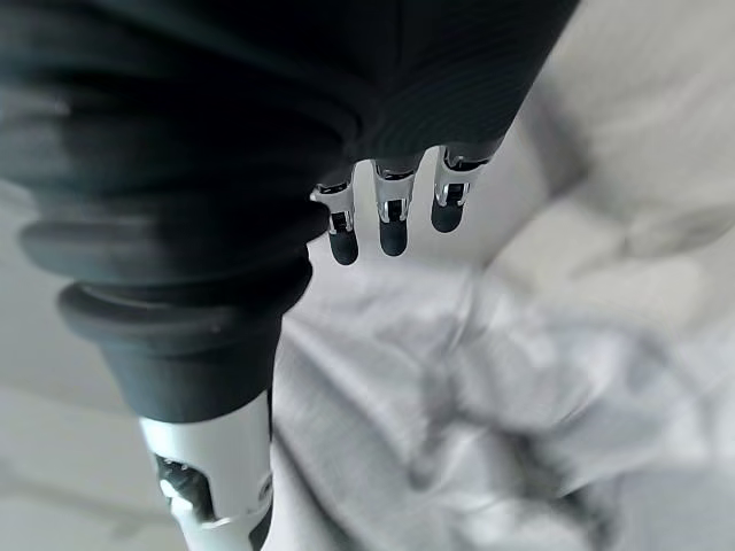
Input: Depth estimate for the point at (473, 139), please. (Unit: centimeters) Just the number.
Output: 9.3
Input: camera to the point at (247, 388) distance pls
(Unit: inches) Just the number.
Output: 2.4
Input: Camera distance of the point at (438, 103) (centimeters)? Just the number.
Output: 7.3
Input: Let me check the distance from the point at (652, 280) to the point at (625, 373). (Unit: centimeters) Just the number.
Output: 8.4
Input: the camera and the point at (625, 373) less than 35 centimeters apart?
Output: yes
